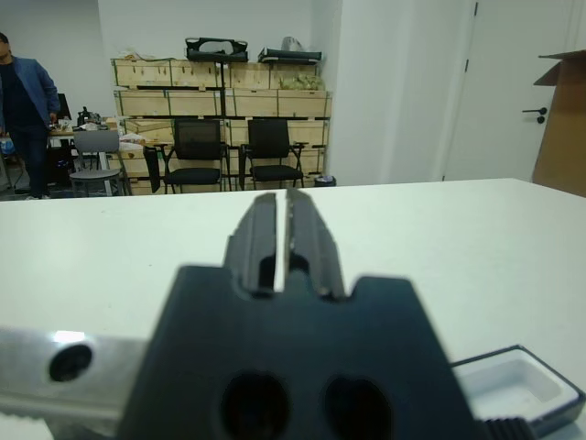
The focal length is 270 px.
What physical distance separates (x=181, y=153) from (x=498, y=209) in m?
2.37

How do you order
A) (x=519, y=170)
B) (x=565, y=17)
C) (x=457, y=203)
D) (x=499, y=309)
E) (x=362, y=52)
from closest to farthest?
(x=499, y=309)
(x=457, y=203)
(x=565, y=17)
(x=519, y=170)
(x=362, y=52)

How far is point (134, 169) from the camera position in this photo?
246.5 cm

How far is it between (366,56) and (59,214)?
255.0cm

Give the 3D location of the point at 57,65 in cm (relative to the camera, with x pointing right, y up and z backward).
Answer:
(-243.7, 171.2, -288.4)

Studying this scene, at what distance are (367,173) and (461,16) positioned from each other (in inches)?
56.27

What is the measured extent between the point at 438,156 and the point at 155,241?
9.227 feet

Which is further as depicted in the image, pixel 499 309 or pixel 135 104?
pixel 135 104

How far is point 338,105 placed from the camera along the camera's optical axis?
8.054 ft

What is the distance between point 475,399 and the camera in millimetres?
164

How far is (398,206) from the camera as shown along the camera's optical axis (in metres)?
0.51

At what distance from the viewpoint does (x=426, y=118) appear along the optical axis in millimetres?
2432

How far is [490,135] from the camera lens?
6.410ft

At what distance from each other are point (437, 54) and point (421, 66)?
0.471 feet

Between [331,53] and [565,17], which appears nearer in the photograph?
[565,17]

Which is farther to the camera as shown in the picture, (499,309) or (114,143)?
(114,143)

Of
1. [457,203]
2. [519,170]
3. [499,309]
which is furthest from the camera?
[519,170]

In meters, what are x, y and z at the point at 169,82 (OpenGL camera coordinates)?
(-1.045, 1.321, -2.564)

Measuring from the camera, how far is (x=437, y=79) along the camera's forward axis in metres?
2.31

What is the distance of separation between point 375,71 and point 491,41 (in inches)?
32.20

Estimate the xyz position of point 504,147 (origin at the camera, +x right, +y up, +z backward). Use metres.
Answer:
(1.546, 0.513, -1.830)

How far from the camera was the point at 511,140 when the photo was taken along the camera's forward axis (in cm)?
178.0

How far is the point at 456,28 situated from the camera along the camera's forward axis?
2152mm
